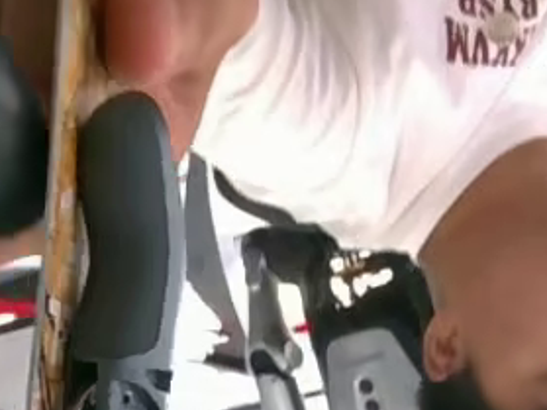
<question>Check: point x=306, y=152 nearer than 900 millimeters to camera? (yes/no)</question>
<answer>Yes.</answer>
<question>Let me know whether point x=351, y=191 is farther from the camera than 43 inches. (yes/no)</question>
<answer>No.</answer>
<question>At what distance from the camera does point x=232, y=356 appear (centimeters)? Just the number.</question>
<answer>341</answer>
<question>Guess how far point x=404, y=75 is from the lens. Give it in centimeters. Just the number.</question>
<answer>68</answer>
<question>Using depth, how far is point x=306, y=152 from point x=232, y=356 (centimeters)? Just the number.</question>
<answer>283</answer>
